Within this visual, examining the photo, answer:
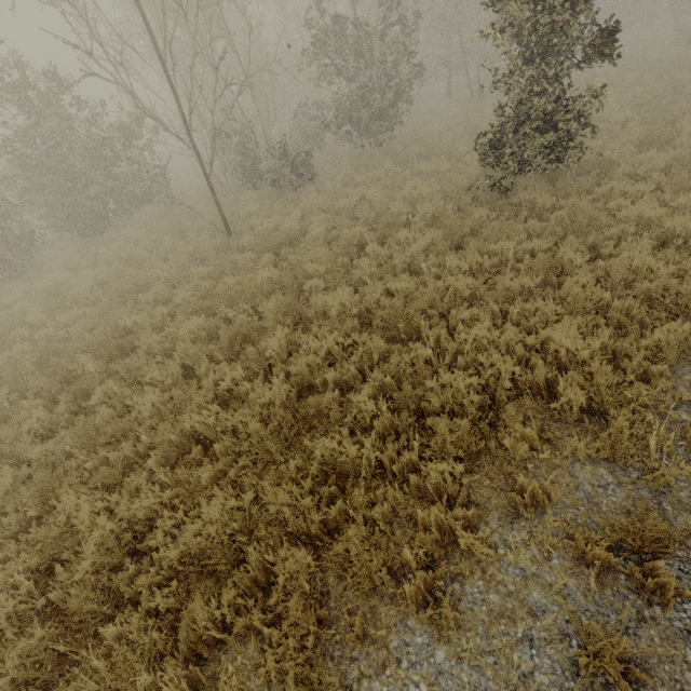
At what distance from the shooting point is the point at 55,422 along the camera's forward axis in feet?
20.1

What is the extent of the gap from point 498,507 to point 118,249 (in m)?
14.4

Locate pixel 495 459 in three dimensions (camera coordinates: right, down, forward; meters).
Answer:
(1.66, 1.27, 3.84)

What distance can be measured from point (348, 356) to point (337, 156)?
1452cm

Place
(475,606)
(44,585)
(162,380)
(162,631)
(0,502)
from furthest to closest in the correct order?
(162,380) > (0,502) > (44,585) > (162,631) > (475,606)

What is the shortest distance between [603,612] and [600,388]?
211cm

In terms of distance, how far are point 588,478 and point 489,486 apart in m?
0.92

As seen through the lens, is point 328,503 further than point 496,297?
No

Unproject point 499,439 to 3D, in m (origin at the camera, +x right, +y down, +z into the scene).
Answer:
(1.80, 1.10, 4.04)

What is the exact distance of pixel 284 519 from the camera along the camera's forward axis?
3.95 m

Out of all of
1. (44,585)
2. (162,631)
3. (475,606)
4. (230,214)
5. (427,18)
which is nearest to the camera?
(475,606)

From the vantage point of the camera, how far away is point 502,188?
8.18 metres

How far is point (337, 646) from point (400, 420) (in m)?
2.25

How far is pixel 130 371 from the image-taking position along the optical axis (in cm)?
640

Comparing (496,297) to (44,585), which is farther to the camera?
(496,297)

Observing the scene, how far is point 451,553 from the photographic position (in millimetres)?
3164

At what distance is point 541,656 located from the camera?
8.23ft

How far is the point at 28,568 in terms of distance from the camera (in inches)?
157

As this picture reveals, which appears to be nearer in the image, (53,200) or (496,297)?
(496,297)

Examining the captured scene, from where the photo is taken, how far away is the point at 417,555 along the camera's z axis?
3.24 m

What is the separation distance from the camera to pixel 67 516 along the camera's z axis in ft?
15.0

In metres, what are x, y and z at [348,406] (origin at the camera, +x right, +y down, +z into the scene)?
(0.04, 0.87, 4.93)

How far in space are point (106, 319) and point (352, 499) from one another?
7.85 metres
